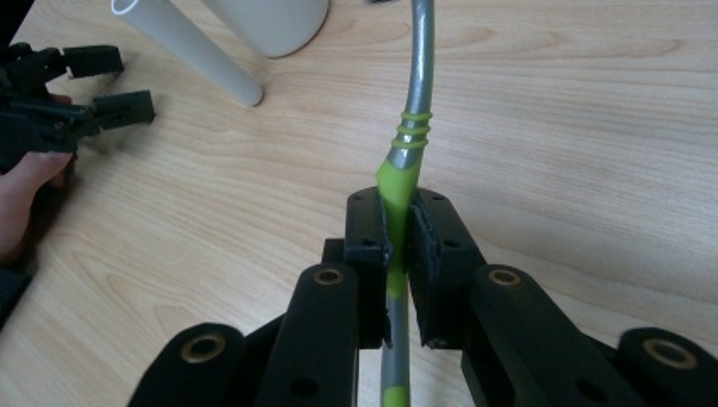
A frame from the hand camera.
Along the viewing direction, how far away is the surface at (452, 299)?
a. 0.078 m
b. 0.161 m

a. 0.078 m

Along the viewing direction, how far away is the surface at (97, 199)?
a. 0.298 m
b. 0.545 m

a. 0.298 m

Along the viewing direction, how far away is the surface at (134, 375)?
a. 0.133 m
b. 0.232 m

b. 0.232 m

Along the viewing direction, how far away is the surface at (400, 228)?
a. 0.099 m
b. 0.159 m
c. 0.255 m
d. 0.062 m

a. 0.099 m

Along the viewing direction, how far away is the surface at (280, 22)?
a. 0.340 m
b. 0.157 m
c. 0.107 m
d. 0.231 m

d. 0.231 m

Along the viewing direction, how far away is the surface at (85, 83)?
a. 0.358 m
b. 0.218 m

a. 0.358 m

